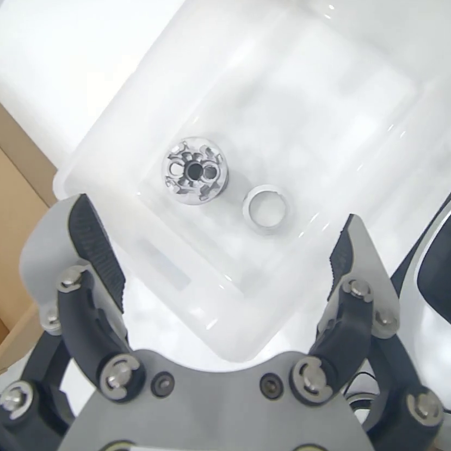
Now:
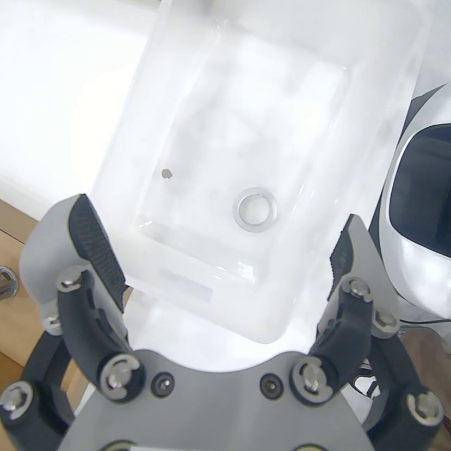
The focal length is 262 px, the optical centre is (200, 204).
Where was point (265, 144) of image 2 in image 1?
[300, 143]
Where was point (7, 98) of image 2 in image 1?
[56, 30]
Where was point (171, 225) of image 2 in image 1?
[173, 201]
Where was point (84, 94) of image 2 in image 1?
[128, 42]
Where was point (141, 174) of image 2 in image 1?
[158, 138]
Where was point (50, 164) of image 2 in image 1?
[74, 104]
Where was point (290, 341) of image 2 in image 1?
hidden
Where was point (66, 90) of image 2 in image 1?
[112, 34]
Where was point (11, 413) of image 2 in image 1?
on the gripper
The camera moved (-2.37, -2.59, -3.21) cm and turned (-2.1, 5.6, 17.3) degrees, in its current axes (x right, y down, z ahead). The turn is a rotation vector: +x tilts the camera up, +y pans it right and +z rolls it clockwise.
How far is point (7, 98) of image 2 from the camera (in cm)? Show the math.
In image 1: (56, 30)
Lens distortion: too large to triangulate
Estimated depth ≈ 30.8 cm
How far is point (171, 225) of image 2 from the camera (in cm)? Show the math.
In image 1: (173, 201)
Lens distortion: small
With the camera's turn undone = (173, 201) rotated by (2.1, -5.6, -17.3) degrees = (146, 204)
Disparity in x = 146 - 171 = -25 px
Pixels from centre = 146 - 200 = -54 px
Depth = (focal length × move right - pixels from centre × move ahead) / disparity = (262 × (-2.37) - (-54) × (-3.21)) / (-25) = (-620.94 - 173.34) / (-25) = -794.28 / (-25) = 31.8 cm
